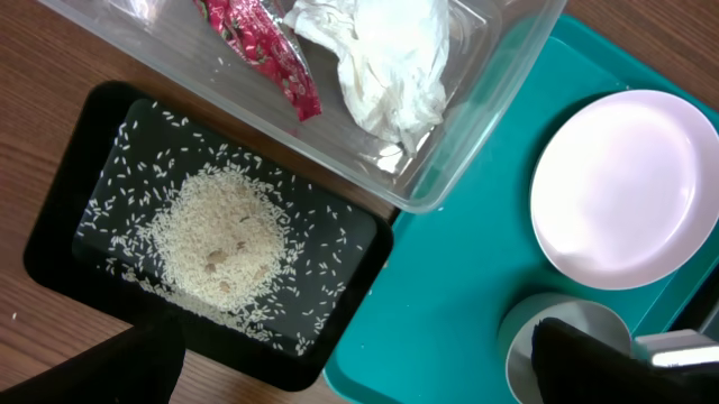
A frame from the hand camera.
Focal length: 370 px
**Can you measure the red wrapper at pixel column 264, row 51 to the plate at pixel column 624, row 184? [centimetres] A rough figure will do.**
~35 cm

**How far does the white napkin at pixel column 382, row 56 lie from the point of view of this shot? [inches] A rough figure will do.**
Depth: 11 in.

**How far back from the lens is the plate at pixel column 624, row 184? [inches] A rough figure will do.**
The plate at pixel column 624, row 184 sits about 14 in away.

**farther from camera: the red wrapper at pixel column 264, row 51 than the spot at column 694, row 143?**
No

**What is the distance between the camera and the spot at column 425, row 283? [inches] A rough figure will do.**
14 in.

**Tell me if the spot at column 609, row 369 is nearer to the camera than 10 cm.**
Yes

